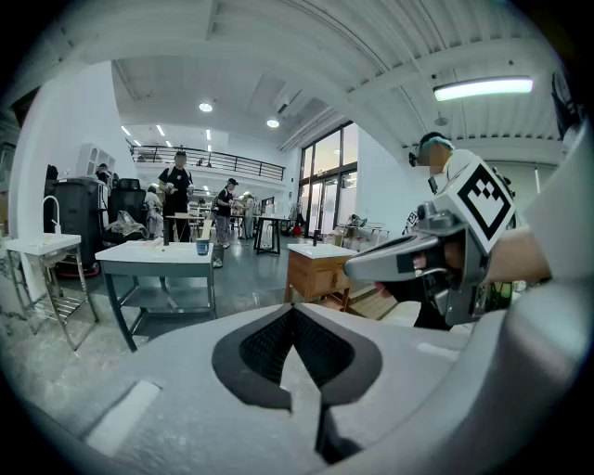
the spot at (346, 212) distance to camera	4.32 meters
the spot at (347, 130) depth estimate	4.10 meters
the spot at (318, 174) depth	5.29 meters
